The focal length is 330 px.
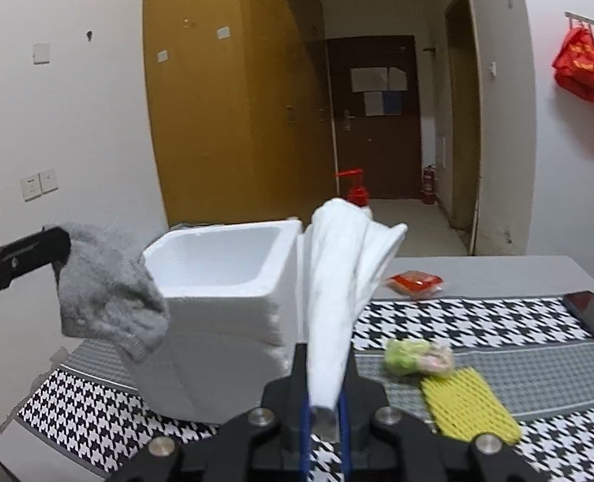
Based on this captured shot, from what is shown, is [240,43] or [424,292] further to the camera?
[240,43]

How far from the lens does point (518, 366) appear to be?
0.300 metres

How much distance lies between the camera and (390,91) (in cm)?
346.6

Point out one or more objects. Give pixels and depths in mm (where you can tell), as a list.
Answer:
- grey cloth (110, 295): 174 mm
- yellow mesh cloth (467, 404)
- red packet (414, 283): 483 mm
- folded white cloth (343, 290): 119 mm
- red-topped pump bottle (356, 192): 457 mm
- table (589, 412)

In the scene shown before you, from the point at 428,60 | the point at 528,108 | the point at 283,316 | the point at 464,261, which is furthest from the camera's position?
the point at 428,60

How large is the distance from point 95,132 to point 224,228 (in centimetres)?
124.5

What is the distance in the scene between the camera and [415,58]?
10.597 ft

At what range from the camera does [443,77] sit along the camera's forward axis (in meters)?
2.674

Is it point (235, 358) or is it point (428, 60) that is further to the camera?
point (428, 60)

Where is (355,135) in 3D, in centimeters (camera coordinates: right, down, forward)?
(68.8, -129.3, 376.8)

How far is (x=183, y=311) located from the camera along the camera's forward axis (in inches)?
9.52

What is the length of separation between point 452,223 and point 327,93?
6.682 ft

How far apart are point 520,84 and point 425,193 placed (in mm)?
2559

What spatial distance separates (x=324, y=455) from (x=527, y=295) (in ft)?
1.364

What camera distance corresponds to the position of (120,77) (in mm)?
1297

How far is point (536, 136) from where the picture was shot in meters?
1.049

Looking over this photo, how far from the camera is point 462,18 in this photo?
6.388 feet

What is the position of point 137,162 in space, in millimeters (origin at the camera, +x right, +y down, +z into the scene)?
(-817, -410, 1495)
